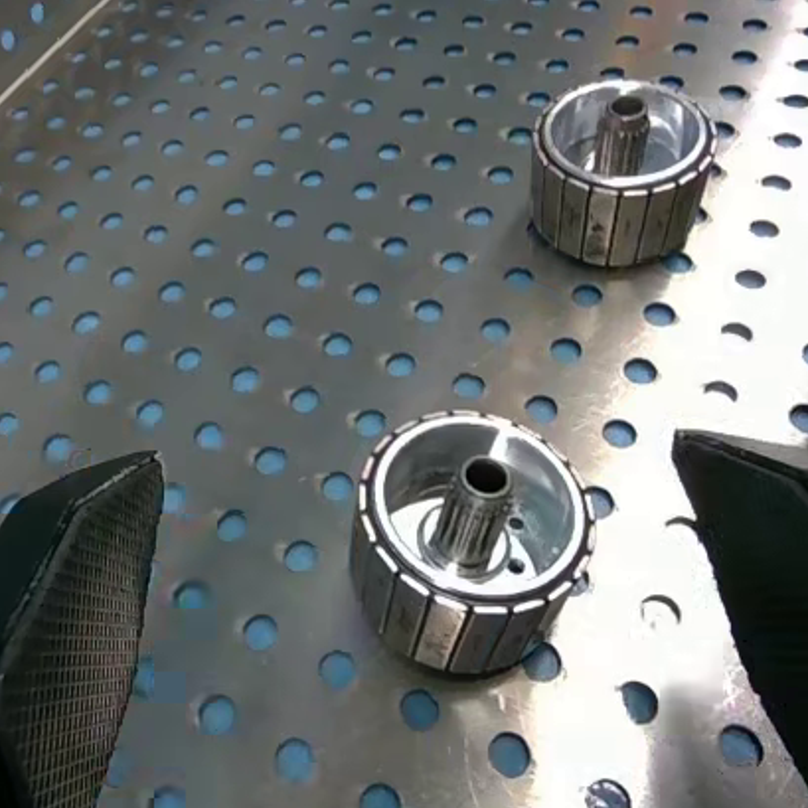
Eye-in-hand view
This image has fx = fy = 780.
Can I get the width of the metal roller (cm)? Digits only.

3.6

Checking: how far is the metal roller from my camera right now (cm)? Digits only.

11.6

